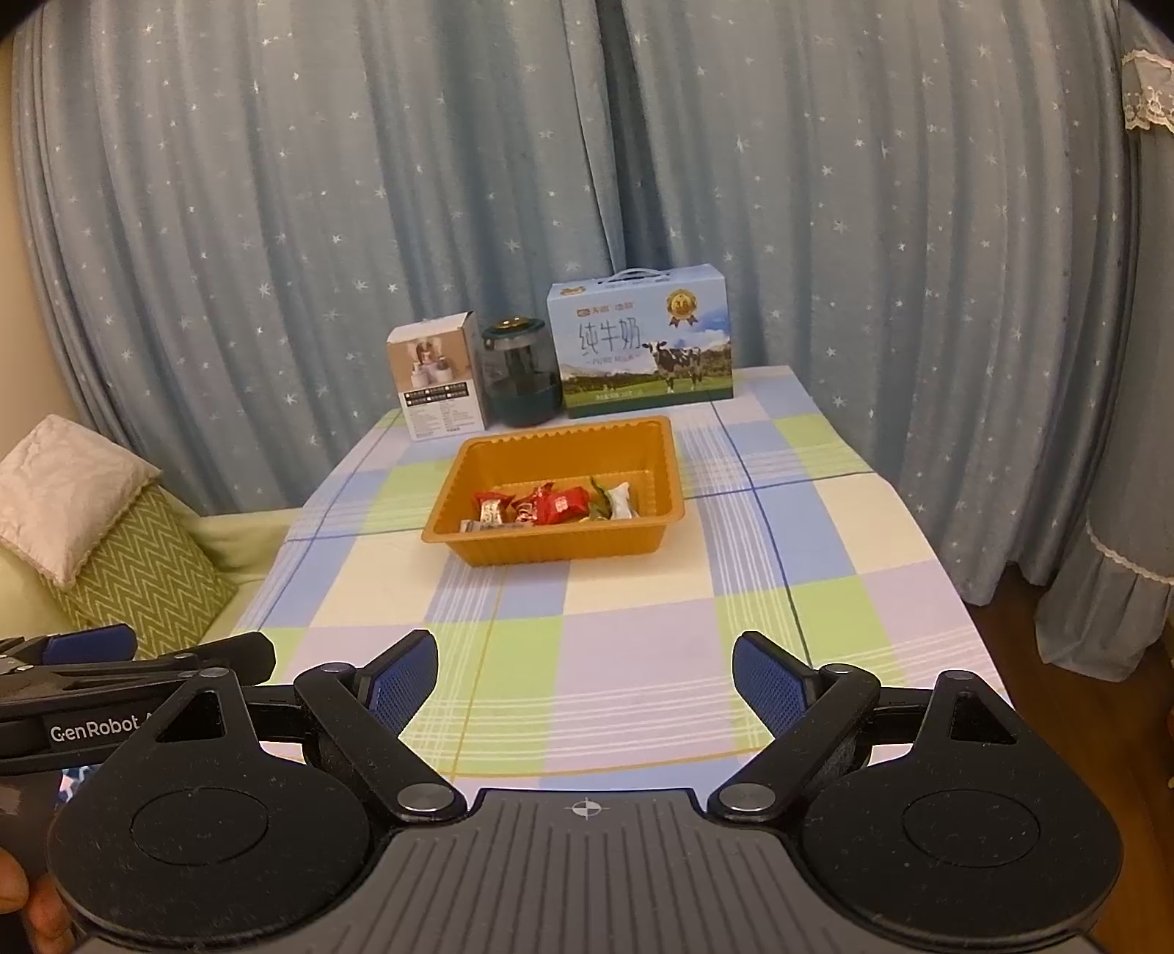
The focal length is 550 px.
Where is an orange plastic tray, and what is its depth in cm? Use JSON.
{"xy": [613, 452], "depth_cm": 70.1}
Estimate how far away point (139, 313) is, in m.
0.995
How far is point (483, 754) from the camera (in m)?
0.403
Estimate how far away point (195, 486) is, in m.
1.272
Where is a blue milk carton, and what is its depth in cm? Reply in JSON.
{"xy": [637, 336], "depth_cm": 81.5}
